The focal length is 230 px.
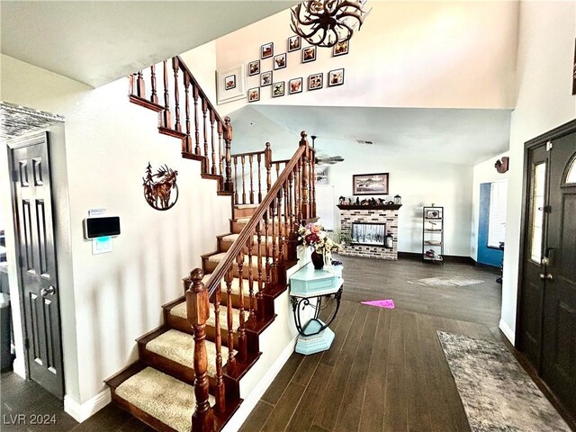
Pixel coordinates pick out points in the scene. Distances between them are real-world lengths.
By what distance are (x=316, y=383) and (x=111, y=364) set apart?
1.72 m

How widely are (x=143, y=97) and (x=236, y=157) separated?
1.64 m

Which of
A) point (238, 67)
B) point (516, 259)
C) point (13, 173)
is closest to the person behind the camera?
point (13, 173)

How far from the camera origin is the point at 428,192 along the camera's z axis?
668cm

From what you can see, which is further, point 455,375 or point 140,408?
point 455,375

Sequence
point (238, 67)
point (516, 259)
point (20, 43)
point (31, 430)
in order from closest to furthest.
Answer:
point (20, 43) < point (31, 430) < point (516, 259) < point (238, 67)

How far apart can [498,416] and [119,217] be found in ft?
10.8

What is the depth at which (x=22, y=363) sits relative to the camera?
2184mm

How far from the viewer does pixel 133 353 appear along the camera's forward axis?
2.05m

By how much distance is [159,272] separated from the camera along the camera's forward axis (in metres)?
2.26

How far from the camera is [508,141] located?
13.1 feet

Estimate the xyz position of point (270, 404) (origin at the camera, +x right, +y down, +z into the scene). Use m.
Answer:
(-0.14, 1.50, 1.86)

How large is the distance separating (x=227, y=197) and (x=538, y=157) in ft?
11.2

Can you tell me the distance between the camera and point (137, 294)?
2.06 metres

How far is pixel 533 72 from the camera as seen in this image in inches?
92.5

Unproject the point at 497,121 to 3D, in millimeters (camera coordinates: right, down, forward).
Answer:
(2790, -1254, 3115)

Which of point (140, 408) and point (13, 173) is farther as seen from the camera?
point (13, 173)

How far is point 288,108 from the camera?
12.7 feet

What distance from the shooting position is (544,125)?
2.17 m

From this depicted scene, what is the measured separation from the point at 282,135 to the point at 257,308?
442cm

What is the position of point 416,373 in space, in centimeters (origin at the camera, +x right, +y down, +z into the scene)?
(120, 148, 220)

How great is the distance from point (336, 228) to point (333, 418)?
638 cm

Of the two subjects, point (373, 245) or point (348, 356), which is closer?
point (348, 356)
